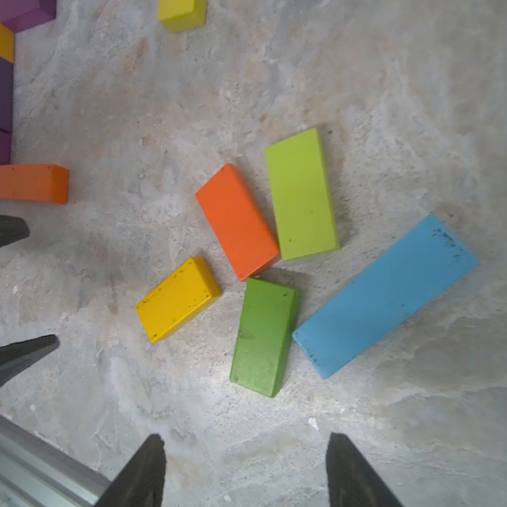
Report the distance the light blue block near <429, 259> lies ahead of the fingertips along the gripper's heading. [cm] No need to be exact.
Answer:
6 cm
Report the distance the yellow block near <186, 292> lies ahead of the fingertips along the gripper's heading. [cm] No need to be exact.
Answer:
11 cm
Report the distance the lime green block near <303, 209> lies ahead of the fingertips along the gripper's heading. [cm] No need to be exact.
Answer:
10 cm
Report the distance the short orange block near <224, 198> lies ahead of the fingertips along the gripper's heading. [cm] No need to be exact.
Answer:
12 cm
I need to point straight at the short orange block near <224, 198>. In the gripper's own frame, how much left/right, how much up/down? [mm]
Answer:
left: 14 mm and up: 49 mm
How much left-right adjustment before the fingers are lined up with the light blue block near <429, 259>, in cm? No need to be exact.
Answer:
right: 8 cm
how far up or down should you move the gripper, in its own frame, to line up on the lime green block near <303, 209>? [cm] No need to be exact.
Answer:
up: 5 cm
